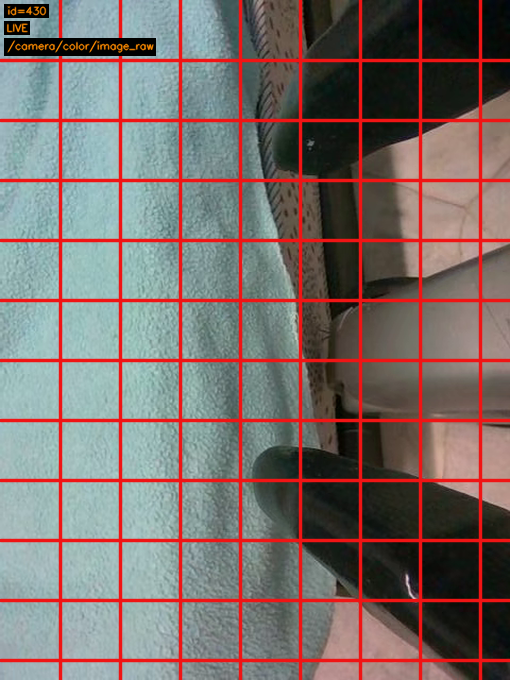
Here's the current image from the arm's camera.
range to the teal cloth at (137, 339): 0.172 metres.
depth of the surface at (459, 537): 0.062 metres.
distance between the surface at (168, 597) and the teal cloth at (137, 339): 0.095 metres.
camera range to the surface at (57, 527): 0.175 metres.
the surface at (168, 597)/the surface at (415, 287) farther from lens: The surface at (415, 287).
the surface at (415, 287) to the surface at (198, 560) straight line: 0.153 metres.
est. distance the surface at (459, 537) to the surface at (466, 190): 0.599 metres.
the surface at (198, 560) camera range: 0.153 metres.
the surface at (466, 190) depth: 0.563 metres.
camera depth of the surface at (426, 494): 0.075 metres.
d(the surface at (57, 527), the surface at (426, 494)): 0.157 metres.
